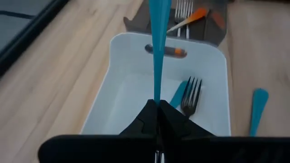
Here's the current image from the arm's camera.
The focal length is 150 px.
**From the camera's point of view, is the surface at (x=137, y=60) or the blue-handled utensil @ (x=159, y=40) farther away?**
surface at (x=137, y=60)

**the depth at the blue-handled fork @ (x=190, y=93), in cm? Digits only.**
21.3

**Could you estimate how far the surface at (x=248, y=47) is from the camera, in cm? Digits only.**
27.2

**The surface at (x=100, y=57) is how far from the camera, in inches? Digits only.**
10.3

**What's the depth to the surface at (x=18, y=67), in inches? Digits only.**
9.9

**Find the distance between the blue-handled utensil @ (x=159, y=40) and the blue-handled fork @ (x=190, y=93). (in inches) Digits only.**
5.3

